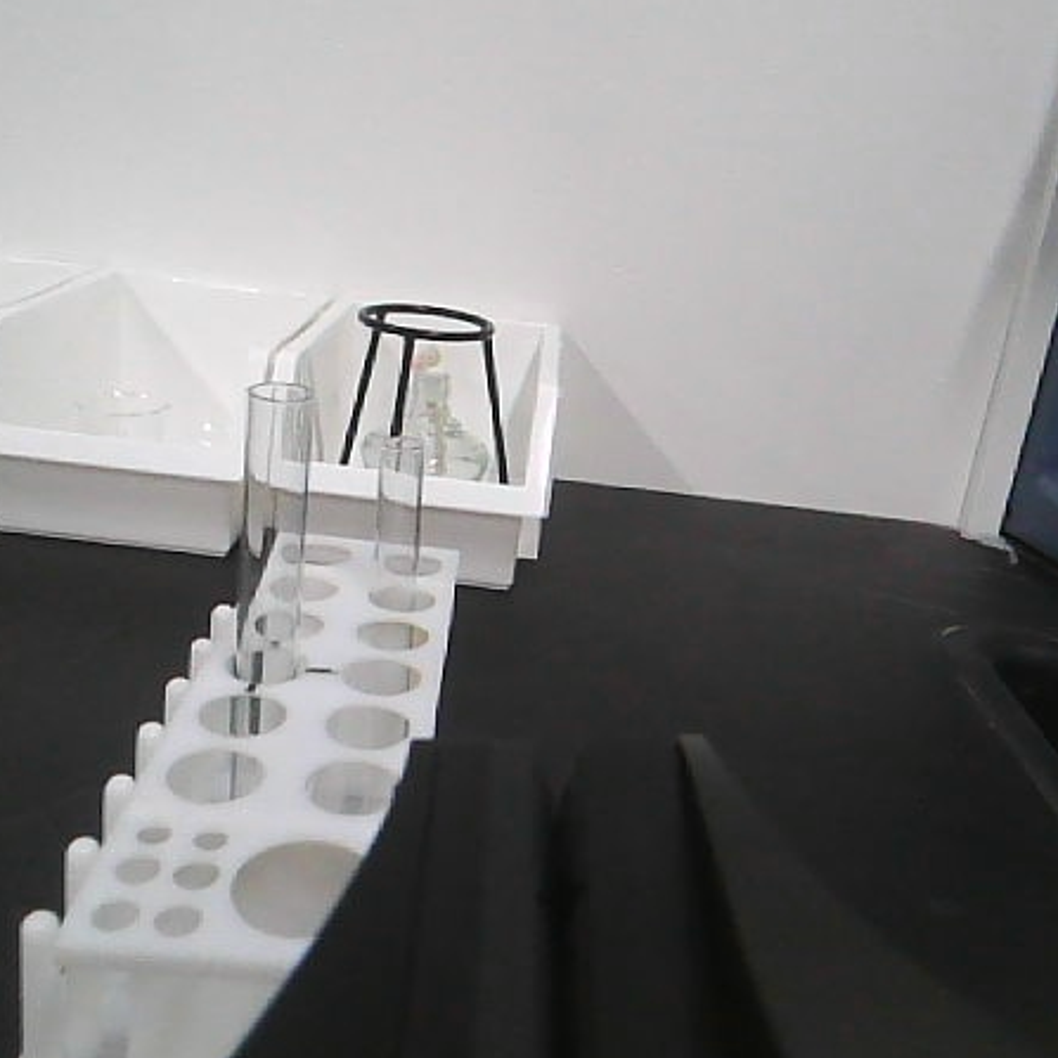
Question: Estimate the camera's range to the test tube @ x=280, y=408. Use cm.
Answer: 31.0 centimetres

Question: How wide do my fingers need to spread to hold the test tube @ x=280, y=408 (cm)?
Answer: 1.7 centimetres

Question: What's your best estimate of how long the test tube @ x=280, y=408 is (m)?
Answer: 0.085 metres

